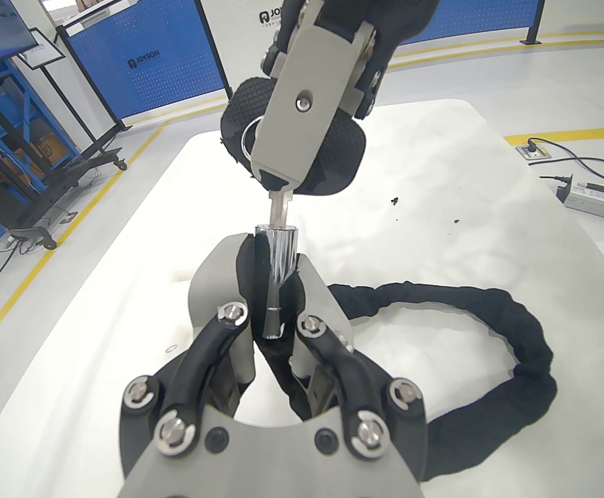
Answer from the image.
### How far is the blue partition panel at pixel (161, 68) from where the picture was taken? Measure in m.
Roughly 2.62 meters.

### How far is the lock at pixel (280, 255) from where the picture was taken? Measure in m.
Roughly 0.10 meters.

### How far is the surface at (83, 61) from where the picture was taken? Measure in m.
Roughly 2.50 meters.

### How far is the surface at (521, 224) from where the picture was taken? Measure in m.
Roughly 0.29 meters.

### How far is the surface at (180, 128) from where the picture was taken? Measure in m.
Roughly 2.61 meters.

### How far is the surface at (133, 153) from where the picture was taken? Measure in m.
Roughly 2.41 meters.

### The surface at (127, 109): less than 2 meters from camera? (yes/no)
No.

